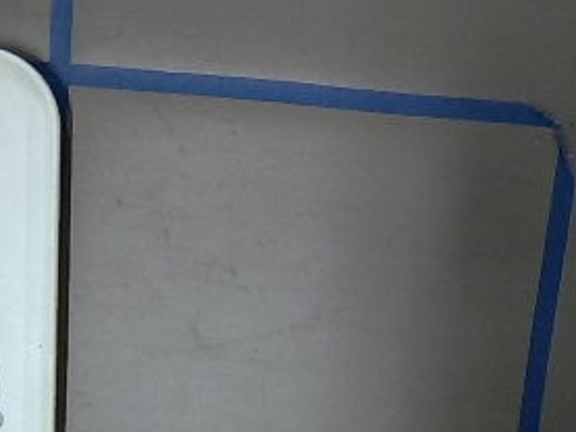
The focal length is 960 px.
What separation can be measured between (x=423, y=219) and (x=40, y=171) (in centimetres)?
18.1

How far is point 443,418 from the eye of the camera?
1.504 feet

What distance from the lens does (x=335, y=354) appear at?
0.460 meters

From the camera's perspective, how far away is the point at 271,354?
463 mm

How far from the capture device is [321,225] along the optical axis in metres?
0.454

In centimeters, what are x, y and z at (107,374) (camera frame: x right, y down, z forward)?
(-8.9, 7.8, 47.1)

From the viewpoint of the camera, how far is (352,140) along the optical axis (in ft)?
1.473

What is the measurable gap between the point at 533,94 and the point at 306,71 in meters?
0.104

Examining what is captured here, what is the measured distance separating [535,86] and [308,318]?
151mm

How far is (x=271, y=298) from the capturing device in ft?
1.509

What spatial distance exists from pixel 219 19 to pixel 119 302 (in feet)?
0.464

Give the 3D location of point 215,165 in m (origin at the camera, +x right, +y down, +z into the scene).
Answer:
(-0.034, -0.024, 0.456)

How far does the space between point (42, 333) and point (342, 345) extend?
14.5 centimetres

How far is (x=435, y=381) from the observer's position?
0.457 meters

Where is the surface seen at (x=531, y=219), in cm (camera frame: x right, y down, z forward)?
(11.3, 0.1, 44.5)

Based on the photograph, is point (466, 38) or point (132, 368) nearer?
point (466, 38)

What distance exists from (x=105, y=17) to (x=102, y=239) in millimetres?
103

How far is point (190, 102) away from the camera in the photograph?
454 mm

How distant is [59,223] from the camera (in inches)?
18.29
